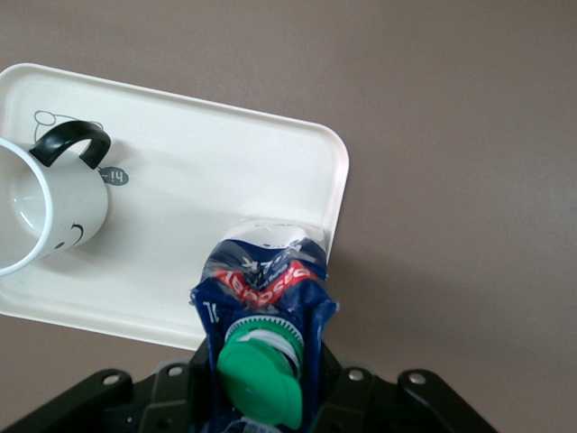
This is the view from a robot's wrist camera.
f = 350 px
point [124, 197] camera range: 12.4 inches
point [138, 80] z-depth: 11.9 inches
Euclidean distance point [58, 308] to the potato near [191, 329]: no potato visible
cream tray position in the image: [226, 172]
